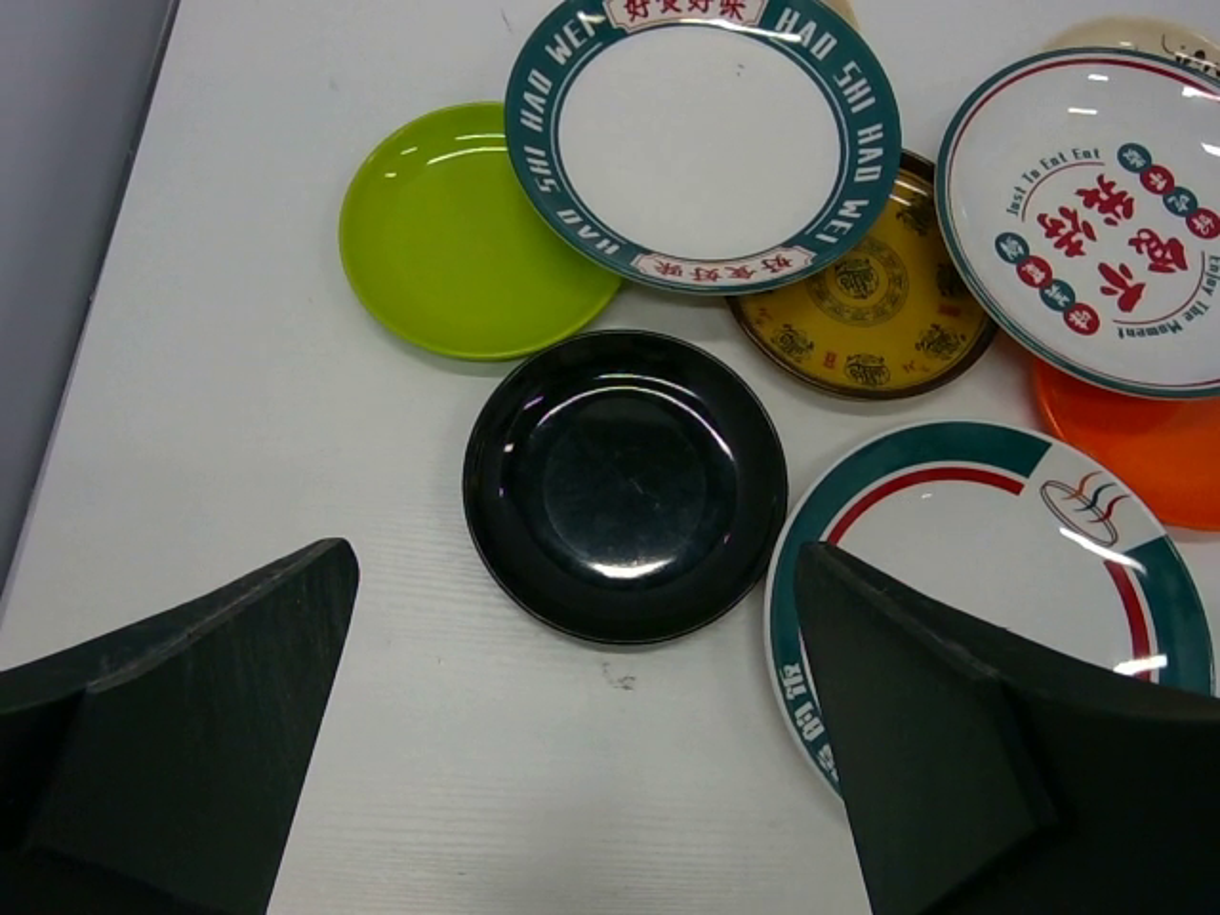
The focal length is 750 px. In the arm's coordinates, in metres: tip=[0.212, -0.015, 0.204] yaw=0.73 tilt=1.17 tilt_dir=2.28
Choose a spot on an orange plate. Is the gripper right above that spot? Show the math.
Orange plate: at (1158, 447)
Spot straight below the gripper: (576, 630)
Offset right in the picture ≈ 0.288 m
Offset up in the picture ≈ 0.090 m
Picture right, in the arm's axes = (cos(yaw), sin(yaw)) = (cos(0.73), sin(0.73)) = (0.745, 0.667)
Picture up, in the arm's axes = (-sin(yaw), cos(yaw)) = (-0.667, 0.745)
Move = offset right × picture right + offset up × picture up = 0.288 × (0.745, 0.667) + 0.090 × (-0.667, 0.745) = (0.155, 0.259) m
Goal = tip + move = (0.212, -0.015) + (0.155, 0.259) = (0.367, 0.244) m
Distance to move = √(0.155² + 0.259²) = 0.302 m
Lined up (within 0.02 m)? 0.302 ≥ 0.02, so no
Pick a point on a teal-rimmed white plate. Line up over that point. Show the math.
Teal-rimmed white plate: at (710, 143)
Spot straight below the gripper: (576, 630)
Offset right in the picture ≈ 0.067 m
Offset up in the picture ≈ 0.246 m
Picture right, in the arm's axes = (cos(yaw), sin(yaw)) = (cos(0.73), sin(0.73)) = (0.745, 0.667)
Picture up, in the arm's axes = (-sin(yaw), cos(yaw)) = (-0.667, 0.745)
Move = offset right × picture right + offset up × picture up = 0.067 × (0.745, 0.667) + 0.246 × (-0.667, 0.745) = (-0.114, 0.228) m
Goal = tip + move = (0.212, -0.015) + (-0.114, 0.228) = (0.098, 0.213) m
Distance to move = √((-0.114)² + 0.228²) = 0.255 m
Lined up before the move (within 0.02 m)? 0.255 ≥ 0.02, so no
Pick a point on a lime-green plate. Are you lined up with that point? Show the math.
Lime-green plate: at (450, 258)
Spot straight below the gripper: (576, 630)
Offset right in the picture ≈ -0.067 m
Offset up in the picture ≈ 0.190 m
Picture right, in the arm's axes = (cos(yaw), sin(yaw)) = (cos(0.73), sin(0.73)) = (0.745, 0.667)
Picture up, in the arm's axes = (-sin(yaw), cos(yaw)) = (-0.667, 0.745)
Move = offset right × picture right + offset up × picture up = -0.067 × (0.745, 0.667) + 0.190 × (-0.667, 0.745) = (-0.177, 0.097) m
Goal = tip + move = (0.212, -0.015) + (-0.177, 0.097) = (0.035, 0.082) m
Distance to move = √((-0.177)² + 0.097²) = 0.202 m
Lined up (within 0.02 m)? 0.202 ≥ 0.02, so no
